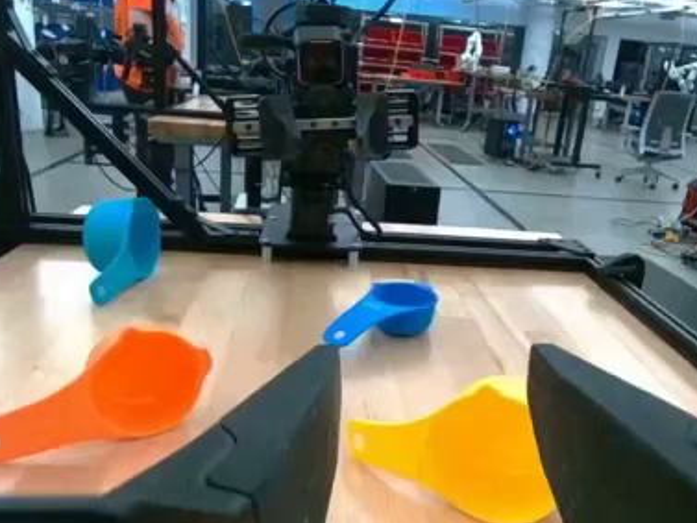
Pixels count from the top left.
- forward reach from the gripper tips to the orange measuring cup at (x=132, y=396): 24.4 cm
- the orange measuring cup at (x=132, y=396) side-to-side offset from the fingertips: left 17.5 cm
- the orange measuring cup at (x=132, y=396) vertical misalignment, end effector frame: down 15.4 cm
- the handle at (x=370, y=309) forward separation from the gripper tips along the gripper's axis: 40.4 cm
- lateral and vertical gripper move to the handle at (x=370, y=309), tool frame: left 2.2 cm / down 16.2 cm
